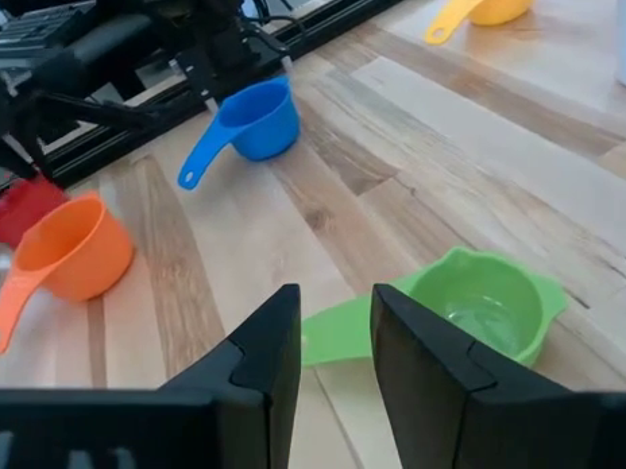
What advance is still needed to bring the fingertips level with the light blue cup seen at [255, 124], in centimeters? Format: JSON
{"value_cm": 30.3}
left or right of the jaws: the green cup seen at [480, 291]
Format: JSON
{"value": "right"}
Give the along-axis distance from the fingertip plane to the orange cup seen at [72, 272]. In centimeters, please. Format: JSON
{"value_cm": 20.7}
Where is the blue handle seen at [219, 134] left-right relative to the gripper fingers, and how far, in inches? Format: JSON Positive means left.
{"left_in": 3.3}
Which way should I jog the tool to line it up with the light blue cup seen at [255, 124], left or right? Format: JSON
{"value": "left"}
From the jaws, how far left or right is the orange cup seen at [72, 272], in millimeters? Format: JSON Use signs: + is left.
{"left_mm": 185}
